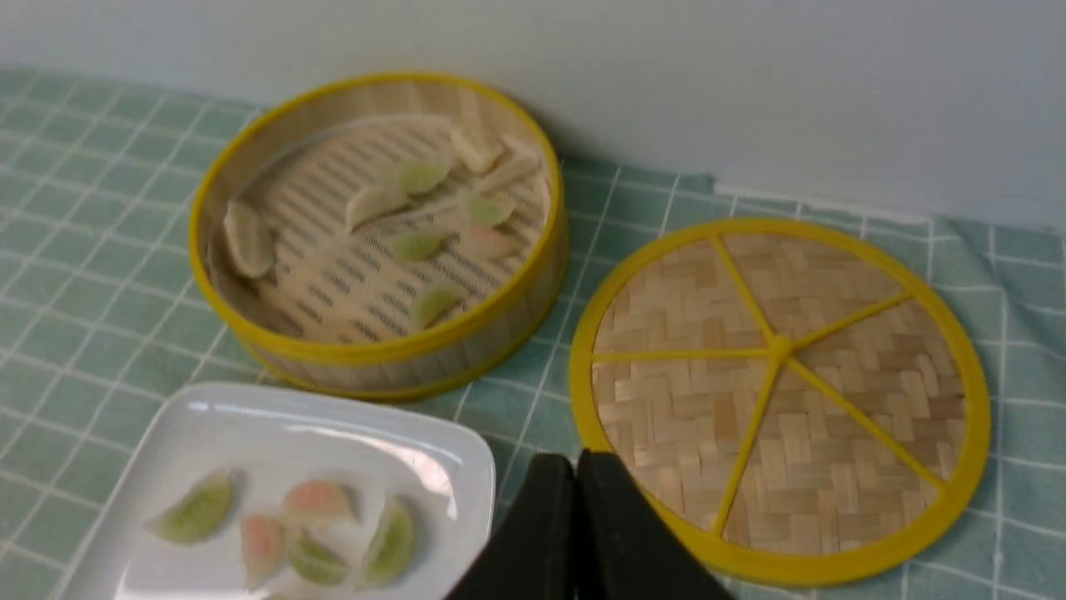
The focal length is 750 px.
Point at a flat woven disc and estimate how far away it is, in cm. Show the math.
Pixel: (666, 317)
Edge pixels: (640, 249), (934, 543)
Size in the image = sqrt((934 - 640)^2 + (543 - 249)^2) = 416 px
Actual size ≈ 26.2 cm
Depth = focal length * actual size / size in the image = 750 * 26.2 / 416 = 47.2 cm
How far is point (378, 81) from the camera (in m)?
0.604
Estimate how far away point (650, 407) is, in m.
0.476
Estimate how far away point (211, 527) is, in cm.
46.7
